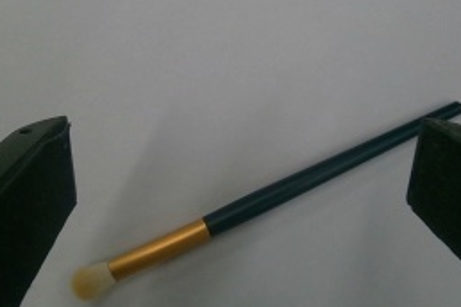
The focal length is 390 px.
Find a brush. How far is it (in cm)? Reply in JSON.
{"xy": [100, 275], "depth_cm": 12.5}
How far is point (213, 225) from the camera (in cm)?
13.0
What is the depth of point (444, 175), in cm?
8.9
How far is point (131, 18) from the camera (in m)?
0.15
